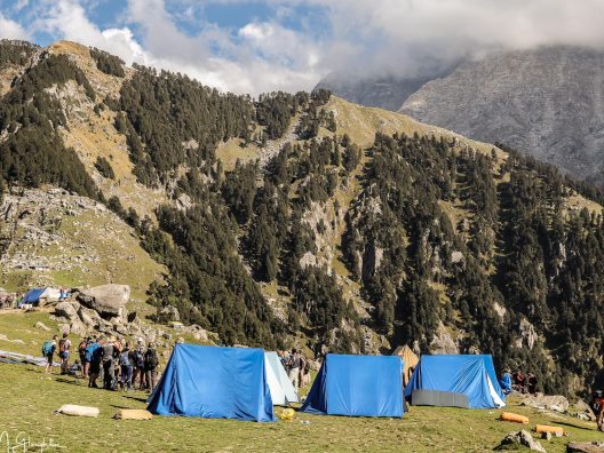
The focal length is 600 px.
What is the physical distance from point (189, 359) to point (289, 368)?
20560mm

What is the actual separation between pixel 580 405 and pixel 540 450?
4740cm

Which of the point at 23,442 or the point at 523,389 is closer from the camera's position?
the point at 23,442

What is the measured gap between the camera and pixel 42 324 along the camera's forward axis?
2356 inches

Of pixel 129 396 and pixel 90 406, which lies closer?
pixel 90 406

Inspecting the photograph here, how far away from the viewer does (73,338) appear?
186 feet

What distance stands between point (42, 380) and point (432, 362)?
2706 cm

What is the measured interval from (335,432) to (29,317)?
150 ft

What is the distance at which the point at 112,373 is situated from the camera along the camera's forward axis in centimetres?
3466

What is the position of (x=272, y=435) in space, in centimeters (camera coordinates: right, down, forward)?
(-121, 864, 2488)

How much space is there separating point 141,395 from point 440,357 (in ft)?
74.6

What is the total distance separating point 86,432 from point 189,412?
822 cm

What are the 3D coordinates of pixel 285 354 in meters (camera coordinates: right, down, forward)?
(-1.56, 11.94, 56.24)

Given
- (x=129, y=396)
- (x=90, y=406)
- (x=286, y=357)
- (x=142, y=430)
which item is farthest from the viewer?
(x=286, y=357)

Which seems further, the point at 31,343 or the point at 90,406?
the point at 31,343

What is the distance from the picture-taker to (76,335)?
57.6 meters

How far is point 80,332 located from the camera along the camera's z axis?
58.8 m

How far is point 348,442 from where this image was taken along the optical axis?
24188 millimetres

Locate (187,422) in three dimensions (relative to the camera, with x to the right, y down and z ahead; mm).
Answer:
(-5039, 8598, 26300)

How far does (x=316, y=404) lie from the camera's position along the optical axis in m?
34.3

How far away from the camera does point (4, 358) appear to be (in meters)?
38.7

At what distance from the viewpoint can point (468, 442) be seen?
26.1m

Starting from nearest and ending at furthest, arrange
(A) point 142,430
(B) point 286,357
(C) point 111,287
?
(A) point 142,430, (B) point 286,357, (C) point 111,287
